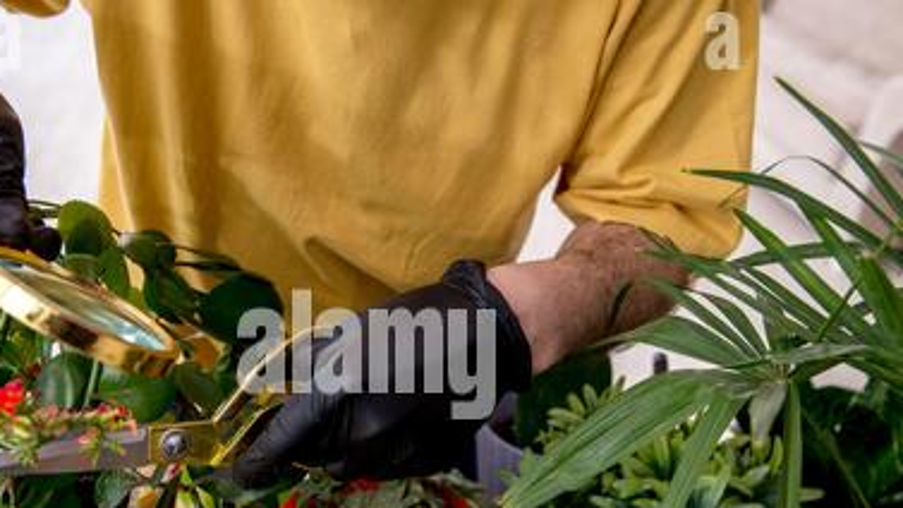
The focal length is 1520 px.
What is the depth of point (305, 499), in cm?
97.0
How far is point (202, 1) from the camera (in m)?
0.990
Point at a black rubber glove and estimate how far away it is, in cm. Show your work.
Position in the image: (394, 413)
Opposite edges: (243, 485), (516, 317)
Size in the image = √((516 - 243)² + (485 - 317)²) = 321 px
Physical size ≈ 18.6 cm
Depth = focal length × physical size / size in the image = 1520 × 18.6 / 321 = 88.1 cm
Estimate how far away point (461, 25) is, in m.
0.992
